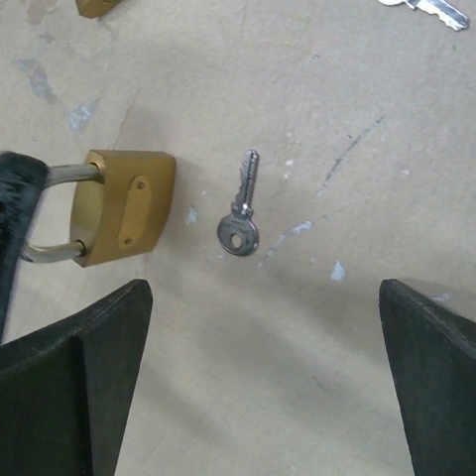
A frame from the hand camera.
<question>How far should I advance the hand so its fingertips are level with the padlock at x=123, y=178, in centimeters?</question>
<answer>~4.5 cm</answer>
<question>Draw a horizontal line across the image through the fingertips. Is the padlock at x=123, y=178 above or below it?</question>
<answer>above</answer>
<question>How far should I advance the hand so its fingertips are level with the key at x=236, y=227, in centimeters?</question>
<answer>~3.7 cm</answer>
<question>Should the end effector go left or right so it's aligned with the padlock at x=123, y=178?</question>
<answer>left</answer>
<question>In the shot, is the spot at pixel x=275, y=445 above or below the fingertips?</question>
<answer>below</answer>
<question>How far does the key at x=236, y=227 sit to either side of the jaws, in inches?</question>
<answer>left by 0.5 in</answer>
